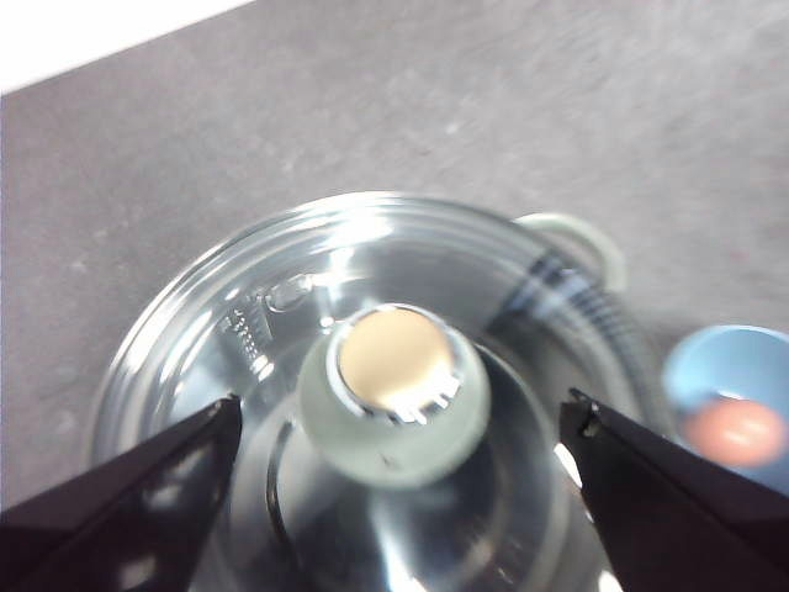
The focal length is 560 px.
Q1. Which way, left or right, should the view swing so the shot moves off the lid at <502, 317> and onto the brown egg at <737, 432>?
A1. Right

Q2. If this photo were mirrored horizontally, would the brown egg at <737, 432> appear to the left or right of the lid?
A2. Left

